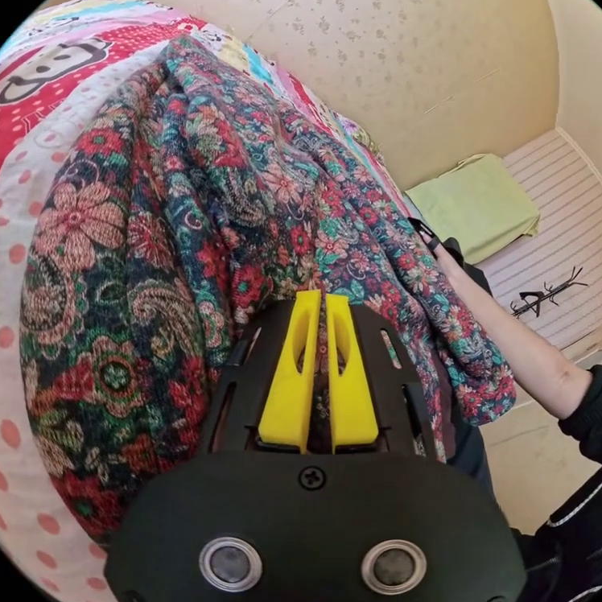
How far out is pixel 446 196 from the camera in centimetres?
161.4

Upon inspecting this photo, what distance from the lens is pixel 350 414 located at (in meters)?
0.067

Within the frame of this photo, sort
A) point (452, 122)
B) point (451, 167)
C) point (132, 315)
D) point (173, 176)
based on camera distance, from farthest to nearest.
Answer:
point (451, 167) → point (452, 122) → point (173, 176) → point (132, 315)

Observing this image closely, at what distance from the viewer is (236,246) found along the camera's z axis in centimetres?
11.0

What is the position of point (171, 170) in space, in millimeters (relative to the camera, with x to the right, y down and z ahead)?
(-73, -71, 103)

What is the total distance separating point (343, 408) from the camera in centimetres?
6.9

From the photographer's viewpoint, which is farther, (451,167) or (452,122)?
(451,167)

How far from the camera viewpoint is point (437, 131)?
4.024ft

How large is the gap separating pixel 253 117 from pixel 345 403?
21.9cm

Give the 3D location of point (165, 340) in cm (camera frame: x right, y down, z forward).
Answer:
(-4.7, 1.3, 7.1)

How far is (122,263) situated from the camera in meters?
0.066

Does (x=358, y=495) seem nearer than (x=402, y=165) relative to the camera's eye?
Yes

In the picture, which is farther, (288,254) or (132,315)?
(288,254)

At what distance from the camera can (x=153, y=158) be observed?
0.097 metres

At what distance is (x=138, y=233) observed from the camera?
75 millimetres

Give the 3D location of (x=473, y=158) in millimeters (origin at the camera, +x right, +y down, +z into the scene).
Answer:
(1506, -1296, 1420)

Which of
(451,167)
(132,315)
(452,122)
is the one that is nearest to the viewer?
(132,315)

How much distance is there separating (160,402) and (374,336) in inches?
3.41

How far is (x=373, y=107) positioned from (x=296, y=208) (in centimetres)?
152.0

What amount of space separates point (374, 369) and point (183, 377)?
70 millimetres

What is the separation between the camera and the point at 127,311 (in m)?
0.063

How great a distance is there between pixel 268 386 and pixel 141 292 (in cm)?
5.5
